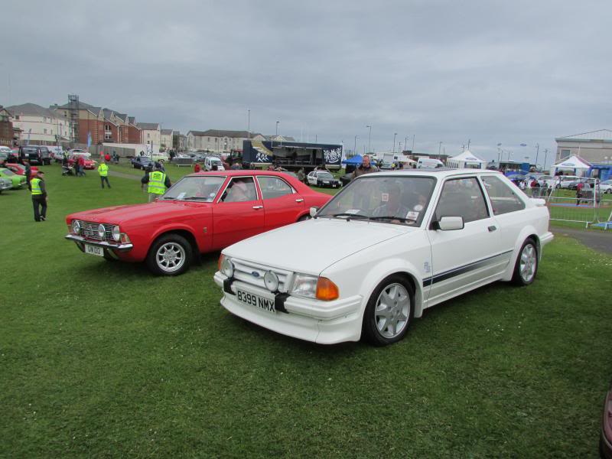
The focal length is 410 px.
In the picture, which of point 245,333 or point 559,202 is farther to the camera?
point 559,202

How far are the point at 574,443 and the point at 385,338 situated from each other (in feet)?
5.03

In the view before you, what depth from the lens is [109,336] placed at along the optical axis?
4039 millimetres

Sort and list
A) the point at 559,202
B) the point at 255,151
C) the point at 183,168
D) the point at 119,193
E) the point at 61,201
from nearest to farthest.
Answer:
the point at 559,202, the point at 61,201, the point at 119,193, the point at 255,151, the point at 183,168

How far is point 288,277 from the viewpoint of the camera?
11.2 feet

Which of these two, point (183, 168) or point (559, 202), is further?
point (183, 168)

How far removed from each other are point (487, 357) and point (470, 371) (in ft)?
1.05

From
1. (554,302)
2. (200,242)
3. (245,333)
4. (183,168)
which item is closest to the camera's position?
(245,333)

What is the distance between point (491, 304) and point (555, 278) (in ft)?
5.82

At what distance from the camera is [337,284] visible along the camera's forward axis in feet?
10.6

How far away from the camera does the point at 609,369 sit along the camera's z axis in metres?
3.35

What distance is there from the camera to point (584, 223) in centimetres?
1321

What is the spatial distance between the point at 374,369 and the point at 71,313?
3487mm

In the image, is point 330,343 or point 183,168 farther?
point 183,168

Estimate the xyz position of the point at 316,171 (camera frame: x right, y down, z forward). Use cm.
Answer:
(80, -446, 3139)

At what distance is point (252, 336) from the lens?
4.00m

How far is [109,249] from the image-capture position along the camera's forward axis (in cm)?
547

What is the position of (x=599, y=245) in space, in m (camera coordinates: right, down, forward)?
(6.80, 0.36, 9.43)

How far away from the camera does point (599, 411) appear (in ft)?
9.20

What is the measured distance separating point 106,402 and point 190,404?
2.04 feet

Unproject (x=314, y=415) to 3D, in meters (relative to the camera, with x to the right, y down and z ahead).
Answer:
(0.06, 1.28, 2.80)

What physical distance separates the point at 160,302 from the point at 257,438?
282cm

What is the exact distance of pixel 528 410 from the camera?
285 cm
